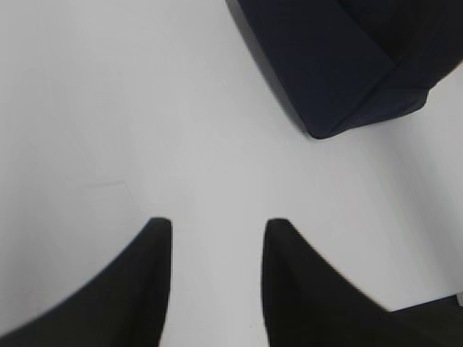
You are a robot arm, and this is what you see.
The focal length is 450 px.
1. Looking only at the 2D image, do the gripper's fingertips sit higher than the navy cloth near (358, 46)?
No.
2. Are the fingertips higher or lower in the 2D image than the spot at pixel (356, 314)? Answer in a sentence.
In the 2D image, the fingertips appear higher than the spot at pixel (356, 314).
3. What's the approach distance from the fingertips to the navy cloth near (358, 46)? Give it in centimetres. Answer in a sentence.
The forward offset of the navy cloth near (358, 46) from the gripper's fingertips along the gripper's pointing direction is 26.4cm.
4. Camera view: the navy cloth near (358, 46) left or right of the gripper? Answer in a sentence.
The side of the gripper that the navy cloth near (358, 46) is on is the right.
